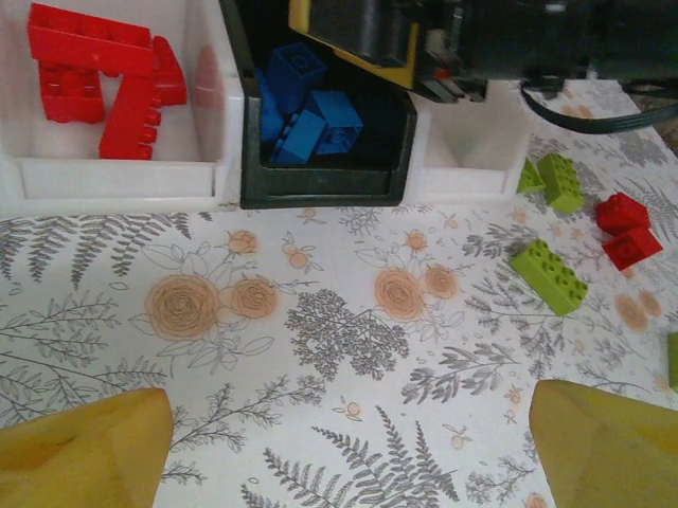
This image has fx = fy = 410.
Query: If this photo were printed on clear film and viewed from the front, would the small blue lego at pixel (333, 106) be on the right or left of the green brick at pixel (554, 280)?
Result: left
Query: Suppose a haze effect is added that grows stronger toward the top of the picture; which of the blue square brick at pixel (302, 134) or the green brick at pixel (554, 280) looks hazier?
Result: the blue square brick
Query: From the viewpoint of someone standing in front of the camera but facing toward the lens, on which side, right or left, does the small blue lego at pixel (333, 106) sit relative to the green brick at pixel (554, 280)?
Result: right
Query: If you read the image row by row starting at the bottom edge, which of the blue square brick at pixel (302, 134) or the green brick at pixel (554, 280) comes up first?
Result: the green brick
